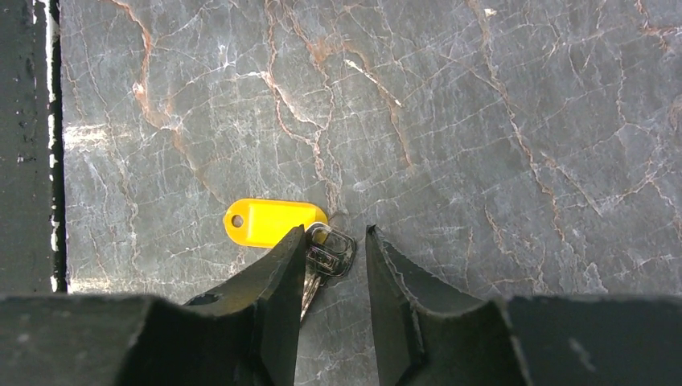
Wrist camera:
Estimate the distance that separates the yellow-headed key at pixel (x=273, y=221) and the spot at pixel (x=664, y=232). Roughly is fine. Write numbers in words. sixteen centimetres
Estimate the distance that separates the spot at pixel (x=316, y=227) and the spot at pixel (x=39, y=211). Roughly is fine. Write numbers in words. fourteen centimetres
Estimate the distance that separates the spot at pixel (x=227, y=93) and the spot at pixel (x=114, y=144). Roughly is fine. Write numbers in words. six centimetres
